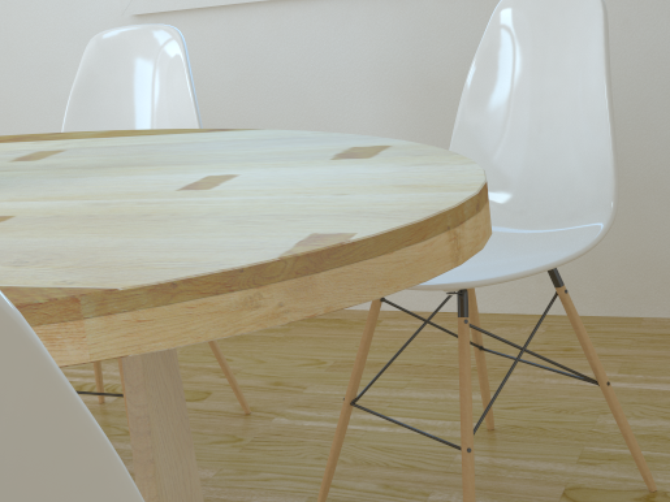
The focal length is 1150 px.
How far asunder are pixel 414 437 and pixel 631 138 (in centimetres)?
98

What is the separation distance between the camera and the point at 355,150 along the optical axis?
5.43ft

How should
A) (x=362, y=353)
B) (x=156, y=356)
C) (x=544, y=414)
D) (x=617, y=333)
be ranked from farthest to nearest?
(x=617, y=333), (x=544, y=414), (x=362, y=353), (x=156, y=356)

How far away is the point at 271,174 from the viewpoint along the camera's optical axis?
1546 mm

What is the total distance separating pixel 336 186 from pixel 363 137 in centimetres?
35

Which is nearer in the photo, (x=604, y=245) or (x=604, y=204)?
(x=604, y=204)

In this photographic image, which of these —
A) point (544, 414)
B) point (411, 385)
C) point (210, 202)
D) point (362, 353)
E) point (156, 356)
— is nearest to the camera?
point (210, 202)

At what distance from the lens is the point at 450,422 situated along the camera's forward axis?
2.51 m

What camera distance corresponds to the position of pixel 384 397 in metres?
2.68

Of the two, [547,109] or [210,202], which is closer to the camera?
[210,202]

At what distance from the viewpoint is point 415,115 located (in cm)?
308

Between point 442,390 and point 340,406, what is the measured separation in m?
0.24

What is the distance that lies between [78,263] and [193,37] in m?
2.18

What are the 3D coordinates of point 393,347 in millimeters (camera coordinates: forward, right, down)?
(2984, 147, 244)

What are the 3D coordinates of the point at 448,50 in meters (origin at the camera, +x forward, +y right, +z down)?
(2.99, 0.30, -0.53)

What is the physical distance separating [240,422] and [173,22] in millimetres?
1262

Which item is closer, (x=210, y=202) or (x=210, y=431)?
(x=210, y=202)

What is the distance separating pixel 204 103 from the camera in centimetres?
332

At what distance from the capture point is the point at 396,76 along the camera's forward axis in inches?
121

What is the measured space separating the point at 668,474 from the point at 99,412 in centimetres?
131

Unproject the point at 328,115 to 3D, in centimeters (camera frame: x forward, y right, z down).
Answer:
(318, -2, -38)

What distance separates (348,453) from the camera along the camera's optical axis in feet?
7.91

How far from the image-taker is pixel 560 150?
2.09 metres
